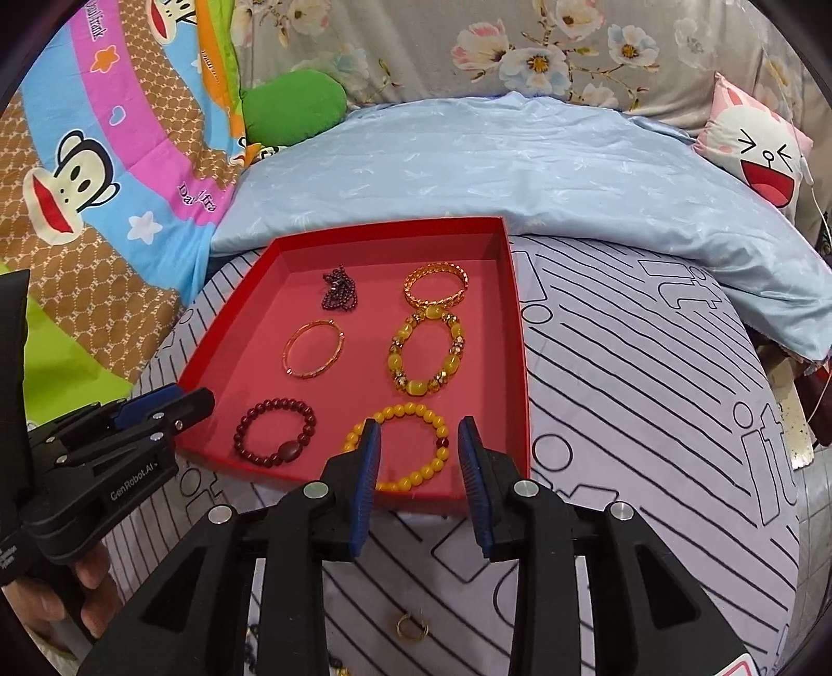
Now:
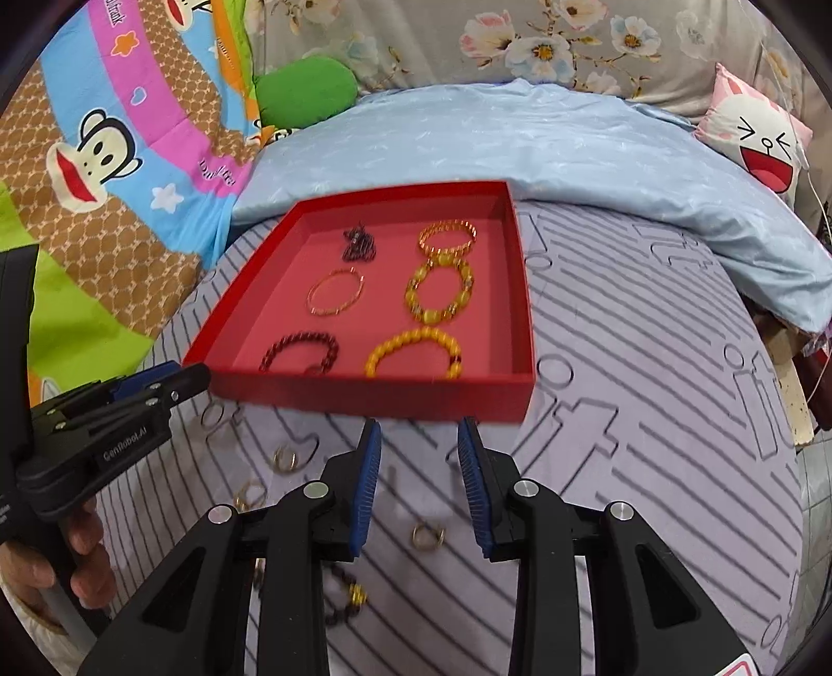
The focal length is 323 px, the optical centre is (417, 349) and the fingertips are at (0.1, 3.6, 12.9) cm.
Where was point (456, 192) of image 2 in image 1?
[446, 229]
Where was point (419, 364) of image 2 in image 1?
[402, 449]
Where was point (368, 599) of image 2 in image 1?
out of view
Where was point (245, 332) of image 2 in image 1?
[220, 388]
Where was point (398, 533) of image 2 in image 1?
[382, 623]
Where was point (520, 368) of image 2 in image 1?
[514, 446]
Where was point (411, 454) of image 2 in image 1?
[395, 548]
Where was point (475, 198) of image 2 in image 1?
[467, 236]
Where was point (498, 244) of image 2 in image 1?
[492, 290]
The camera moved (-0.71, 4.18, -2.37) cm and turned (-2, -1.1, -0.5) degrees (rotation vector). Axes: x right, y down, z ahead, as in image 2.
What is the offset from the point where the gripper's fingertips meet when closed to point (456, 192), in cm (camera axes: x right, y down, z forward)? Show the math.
Same point in image 1: (446, 229)
Lens distortion: too large to triangulate
Estimated depth ≈ 30.0 cm
Right of the camera ≈ 4.0 cm
Down from the camera ≈ -16.1 cm
From the fingertips = (right, down, depth) - fingertips = (4.0, -16.1, 30.0) - (0.1, 3.6, 12.9) = (3.9, -19.7, 17.1) cm
Would closing now pinch that exact spot? no
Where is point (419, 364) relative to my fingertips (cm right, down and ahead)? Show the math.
Same point in image 1: (402, 449)
Lens distortion: small
Corrected for the turn = (402, 449) rotated by (2, 1.1, 0.5) degrees = (408, 437)
Disparity in y = 437 - 364 = 73 px
Pixels from centre = 437 - 349 = 88 px
Depth = (focal length * move down - pixels from centre * move ahead) / disparity = (323 * 4.18 - 88 * (-2.37)) / 73 = (1350.14 - (-208.56)) / 73 = 1558.7 / 73 = 21.4 cm
Right of the camera = (x - centre x) * depth / focal length = (419 - 417) * 21.4 / 323 = 0.1 cm
Down from the camera = (y - centre y) * depth / focal length = (364 - 349) * 21.4 / 323 = 1.0 cm
From the fingertips = (right, down, depth) - fingertips = (0.1, 1.0, 21.4) - (0.1, 3.6, 12.9) = (0.0, -2.6, 8.5) cm
Would closing now pinch that exact spot? no
